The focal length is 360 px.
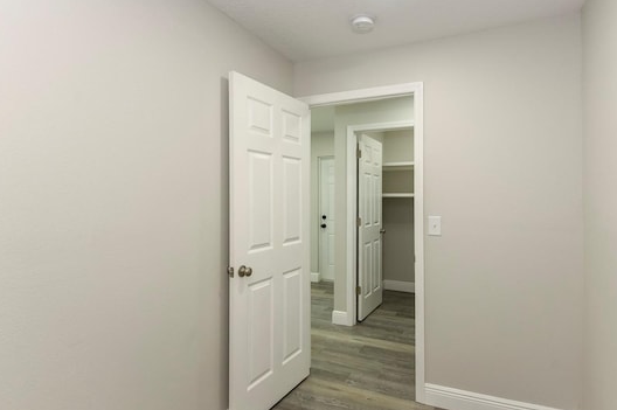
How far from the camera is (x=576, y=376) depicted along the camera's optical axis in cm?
210

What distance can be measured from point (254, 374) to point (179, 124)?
152 centimetres

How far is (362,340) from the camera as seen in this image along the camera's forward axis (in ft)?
11.6

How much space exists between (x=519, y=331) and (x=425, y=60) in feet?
6.02

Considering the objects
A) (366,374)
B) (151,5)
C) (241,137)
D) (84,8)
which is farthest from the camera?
(366,374)

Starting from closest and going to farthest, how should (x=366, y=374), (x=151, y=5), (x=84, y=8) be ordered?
(x=84, y=8), (x=151, y=5), (x=366, y=374)

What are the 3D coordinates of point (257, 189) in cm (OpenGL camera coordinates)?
(-31, 9, -222)

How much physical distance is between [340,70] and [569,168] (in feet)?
5.33

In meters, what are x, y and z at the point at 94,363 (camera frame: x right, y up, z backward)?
(-0.84, -0.63, -1.45)

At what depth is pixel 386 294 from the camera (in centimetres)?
513

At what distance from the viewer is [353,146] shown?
12.8ft

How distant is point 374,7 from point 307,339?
2.31 meters

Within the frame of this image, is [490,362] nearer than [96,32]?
No

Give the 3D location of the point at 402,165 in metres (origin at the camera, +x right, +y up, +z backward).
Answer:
(1.22, 0.52, -4.71)

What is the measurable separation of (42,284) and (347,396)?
6.73 feet

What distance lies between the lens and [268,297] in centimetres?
235

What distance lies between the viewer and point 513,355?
224 centimetres

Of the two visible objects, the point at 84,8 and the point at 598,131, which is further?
the point at 598,131

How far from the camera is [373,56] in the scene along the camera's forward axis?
8.54ft

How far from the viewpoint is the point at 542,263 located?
2.16 meters

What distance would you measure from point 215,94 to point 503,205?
1859 millimetres

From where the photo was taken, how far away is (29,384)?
1.24 m
